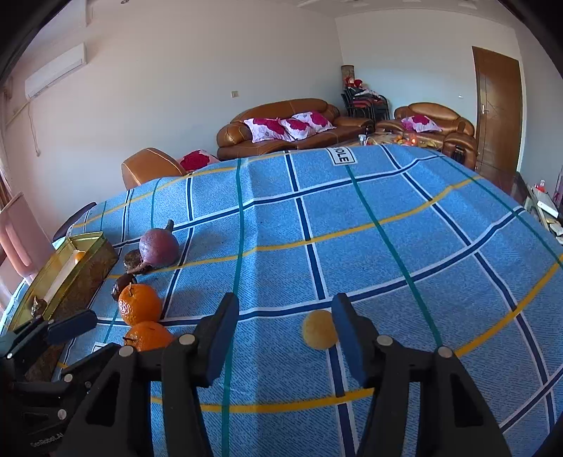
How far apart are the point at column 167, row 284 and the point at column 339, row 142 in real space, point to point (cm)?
It comes to 266 cm.
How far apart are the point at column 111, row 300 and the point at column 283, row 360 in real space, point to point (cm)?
It comes to 23 cm.
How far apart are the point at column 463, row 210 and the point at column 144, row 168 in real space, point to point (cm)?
It comes to 144 cm.
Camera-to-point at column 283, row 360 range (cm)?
Approximately 14 cm.
